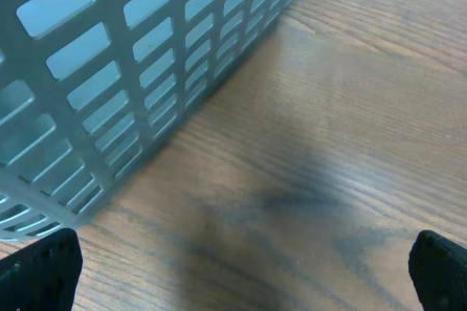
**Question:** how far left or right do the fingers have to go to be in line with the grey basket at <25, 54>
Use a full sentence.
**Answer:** To be in line with the grey basket at <25, 54>, the fingertips should slide 69 mm to the left.

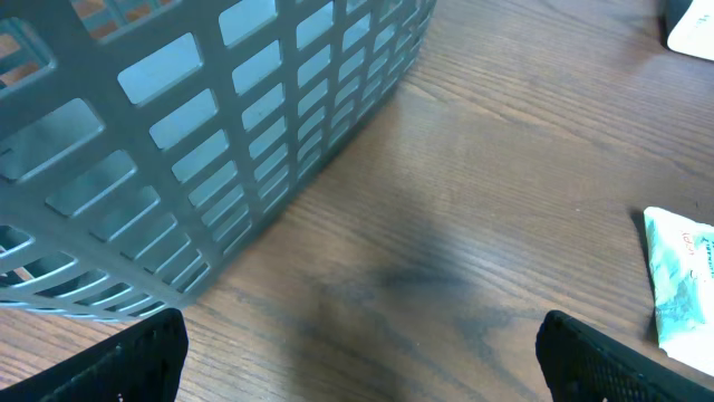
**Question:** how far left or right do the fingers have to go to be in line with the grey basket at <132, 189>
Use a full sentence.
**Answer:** To be in line with the grey basket at <132, 189>, the fingertips should slide 79 mm to the left.

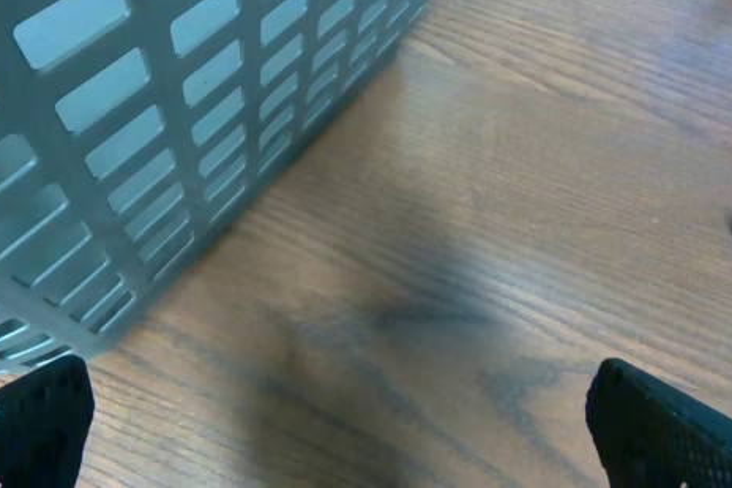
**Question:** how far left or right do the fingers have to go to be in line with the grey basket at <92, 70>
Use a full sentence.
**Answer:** To be in line with the grey basket at <92, 70>, the fingertips should slide 59 mm to the left.

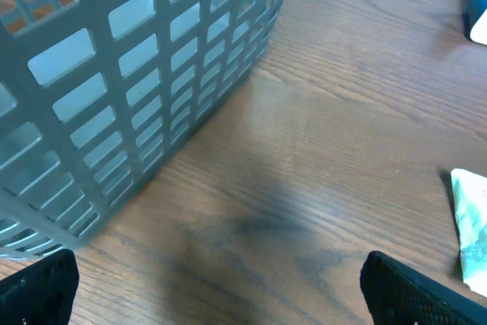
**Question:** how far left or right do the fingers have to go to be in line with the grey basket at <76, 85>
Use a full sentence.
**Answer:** To be in line with the grey basket at <76, 85>, the fingertips should slide 58 mm to the left.

